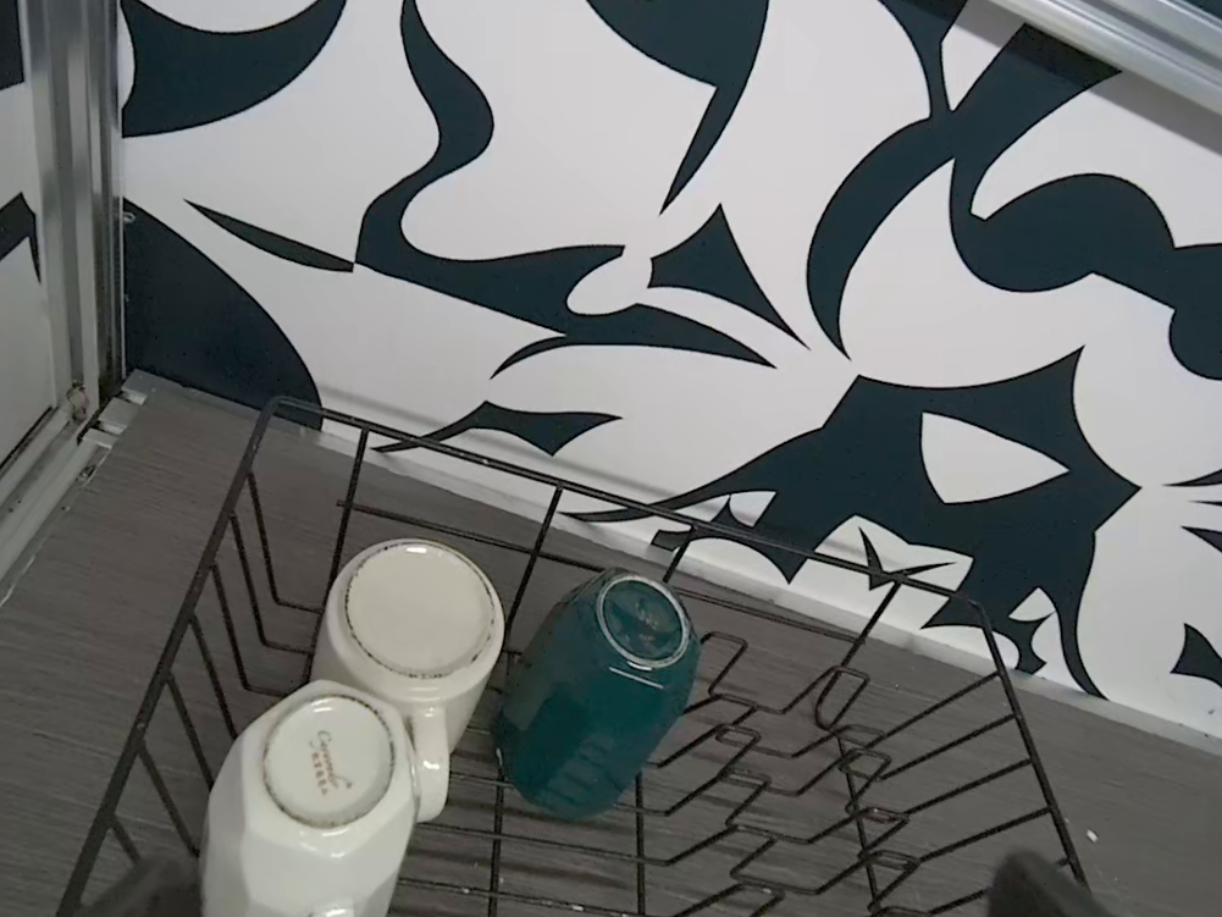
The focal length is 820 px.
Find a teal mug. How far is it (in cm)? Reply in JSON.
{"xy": [600, 689], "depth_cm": 36.8}
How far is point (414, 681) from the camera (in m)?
0.353
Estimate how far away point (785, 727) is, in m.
0.550
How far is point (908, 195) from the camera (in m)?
0.467
